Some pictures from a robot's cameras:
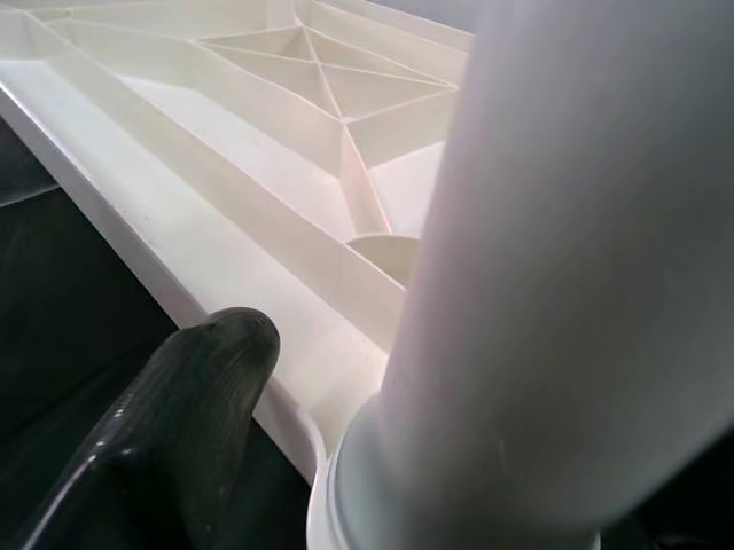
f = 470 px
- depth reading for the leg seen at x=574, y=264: 8 centimeters
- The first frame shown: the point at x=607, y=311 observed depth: 9 centimeters
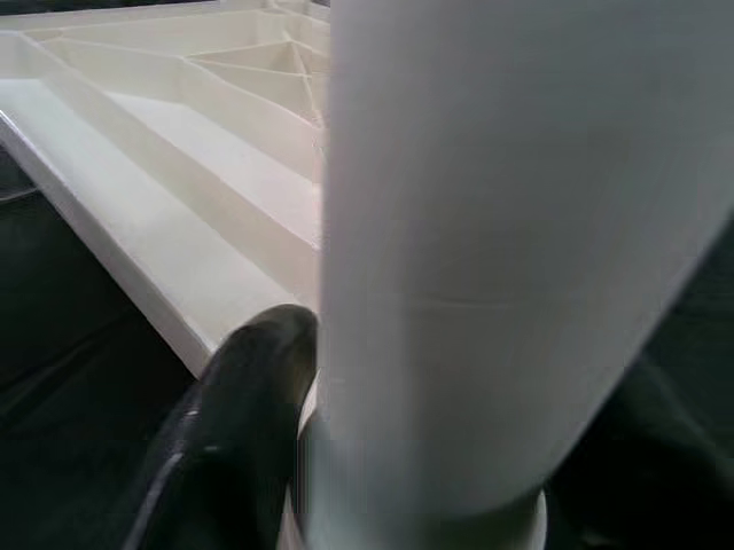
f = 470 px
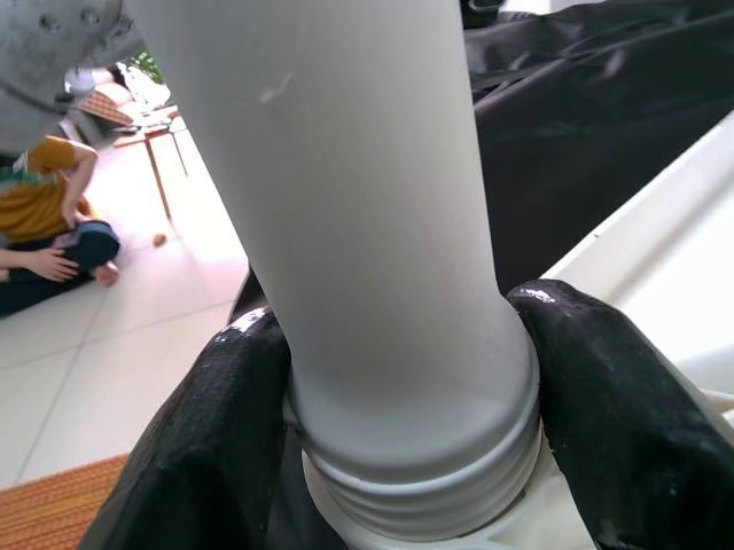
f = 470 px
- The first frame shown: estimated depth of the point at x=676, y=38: 7 centimeters
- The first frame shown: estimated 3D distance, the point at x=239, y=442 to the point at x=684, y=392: 7 centimeters
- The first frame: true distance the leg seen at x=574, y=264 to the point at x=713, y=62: 4 centimeters
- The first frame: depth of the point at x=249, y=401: 8 centimeters
